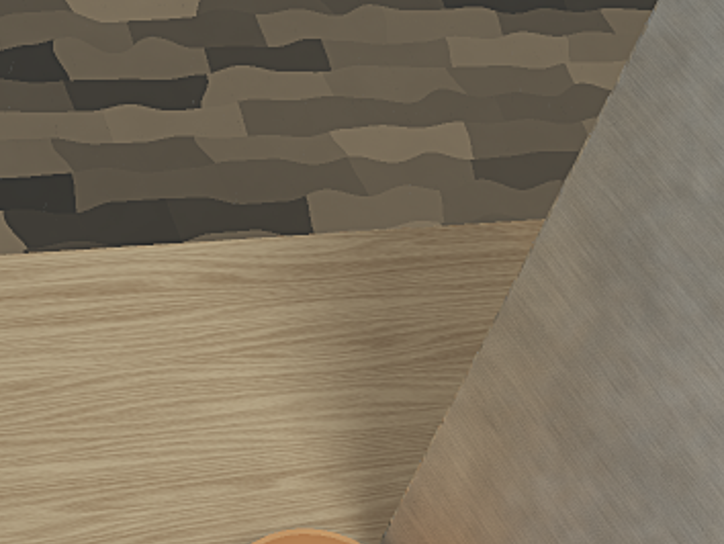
distance from camera to the point at (x=354, y=162) - 7.6 ft
depth of the point at (x=453, y=33) - 8.3 ft
the point at (x=246, y=64) camera distance - 7.8 ft
